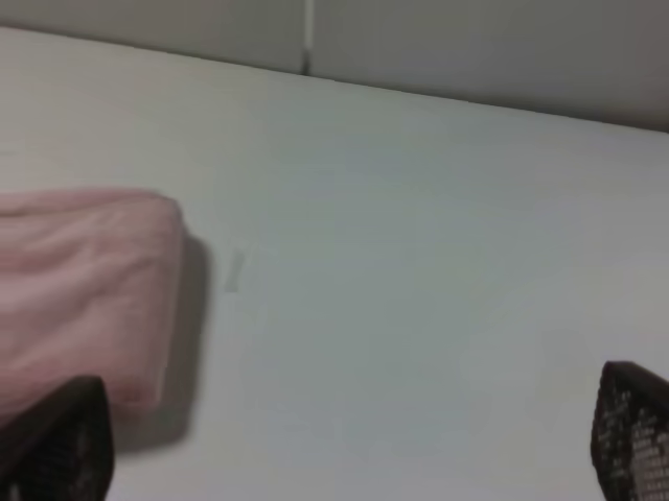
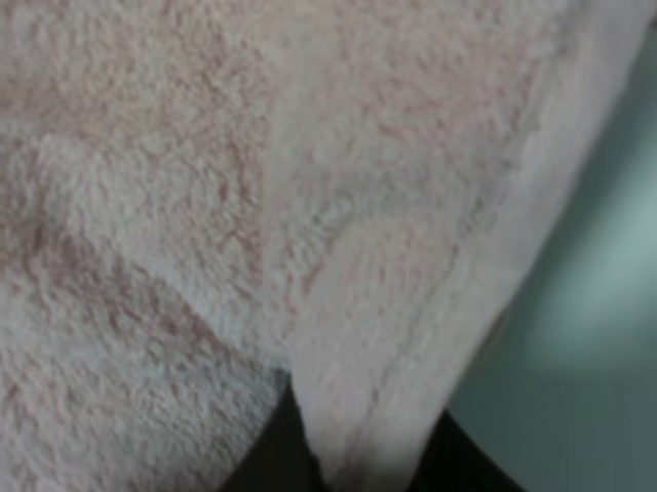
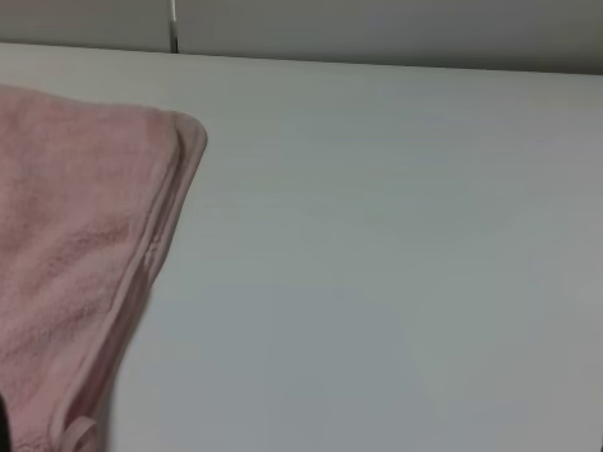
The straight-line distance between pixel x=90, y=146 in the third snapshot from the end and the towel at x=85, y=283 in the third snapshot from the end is 19 cm.
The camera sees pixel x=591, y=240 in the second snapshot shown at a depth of 11 cm.
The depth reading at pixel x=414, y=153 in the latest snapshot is 57 cm.
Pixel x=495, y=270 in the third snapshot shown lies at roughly 50 cm from the camera.
